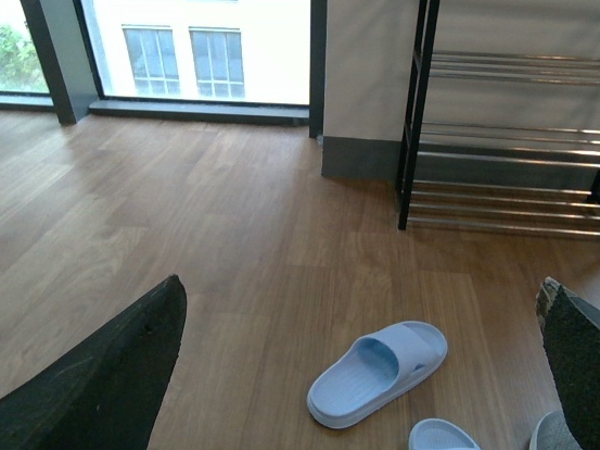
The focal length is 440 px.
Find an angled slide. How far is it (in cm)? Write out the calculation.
Position in the image: (379, 373)
Endpoints: (356, 341), (392, 399)
Span in the image = √((392 - 356)² + (399 - 341)²) = 68 px
Actual span ≈ 9.7 cm
Distance = focal length × actual span / span in the image = 440 × 9.7 / 68 = 62.8 cm
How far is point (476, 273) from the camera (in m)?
0.849
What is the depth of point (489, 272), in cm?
85.2
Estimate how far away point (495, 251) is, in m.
0.904
